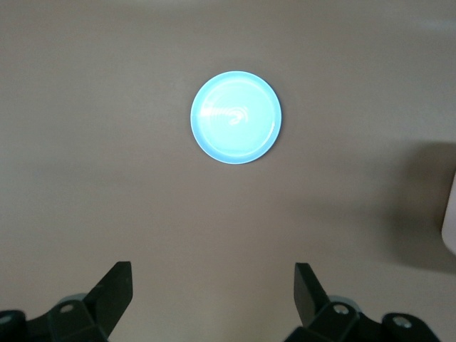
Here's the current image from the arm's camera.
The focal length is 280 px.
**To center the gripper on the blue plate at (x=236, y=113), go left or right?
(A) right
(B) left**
(A) right

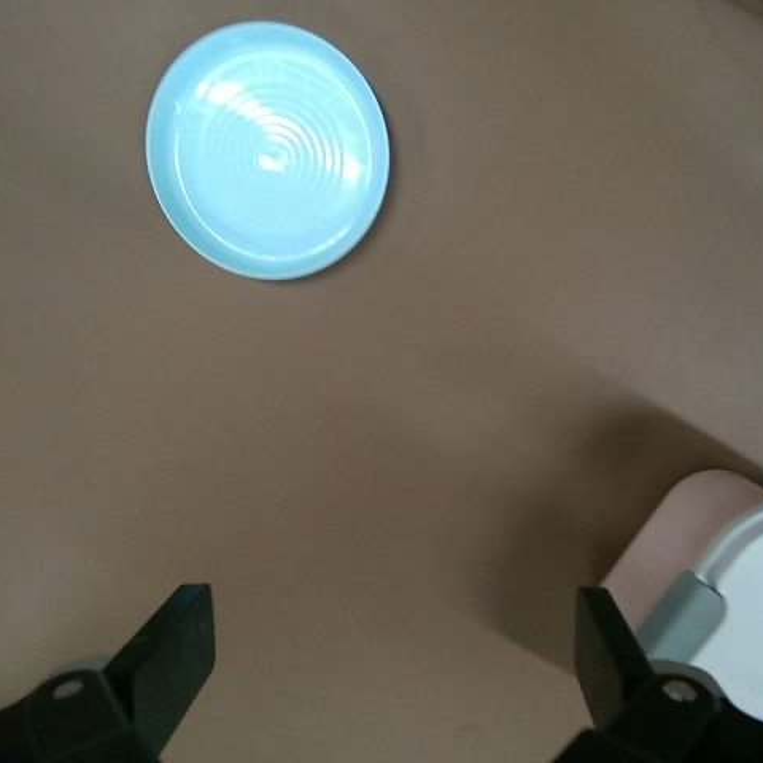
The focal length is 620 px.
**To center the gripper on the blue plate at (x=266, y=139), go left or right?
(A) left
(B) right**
(A) left

